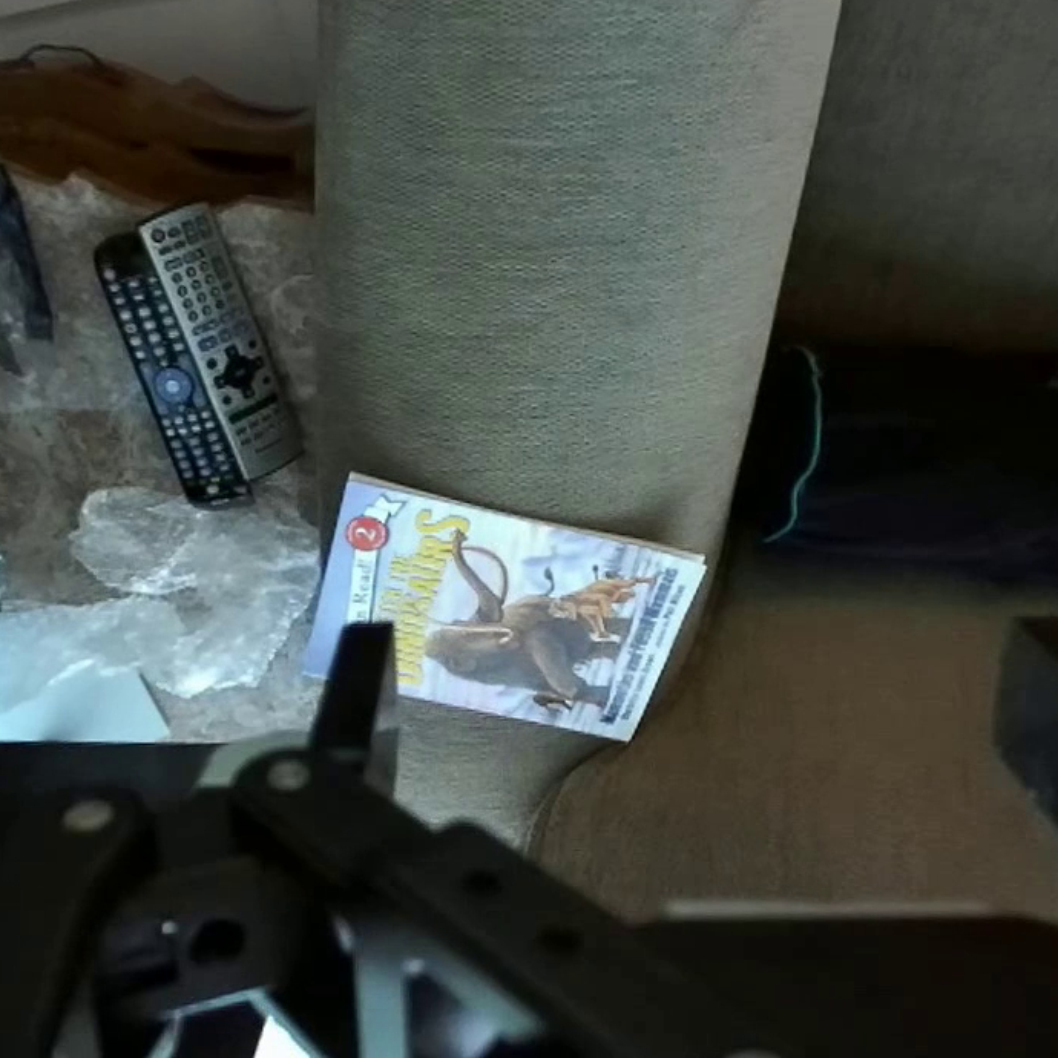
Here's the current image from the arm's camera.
**For horizontal centring in the photo, must the silver remote at (183, 239) travel left or right? Answer in JSON.**
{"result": "right"}

**Relative to the magazine at (537, 607), which way is the silver remote at (183, 239) in the photo: right or left? Answer in JSON.**
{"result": "left"}

**Horizontally in the image, is the magazine at (537, 607) on the left or the right of the black remote at (135, 296)? Answer in JSON.**
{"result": "right"}

